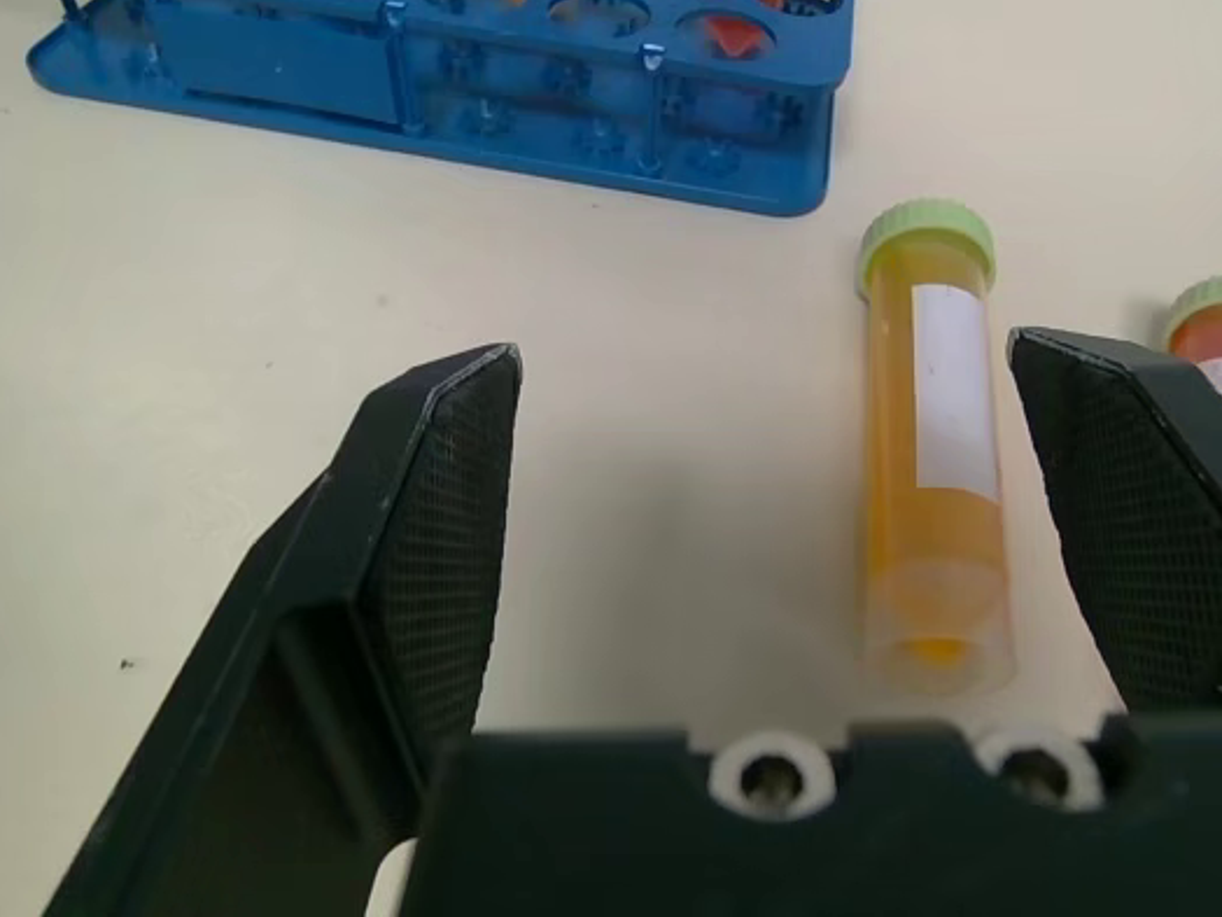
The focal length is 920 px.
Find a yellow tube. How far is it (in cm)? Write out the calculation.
Position in the image: (933, 521)
Endpoints: (867, 450), (993, 443)
Apparent size = √((993 - 867)² + (450 - 443)²) = 126 px
Real size ≈ 2.7 cm
Distance = focal length · real size / apparent size = 920 · 2.7 / 126 = 19.7 cm
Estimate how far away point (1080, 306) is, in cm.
25.7
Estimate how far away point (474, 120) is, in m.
0.267
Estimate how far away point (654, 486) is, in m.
0.204
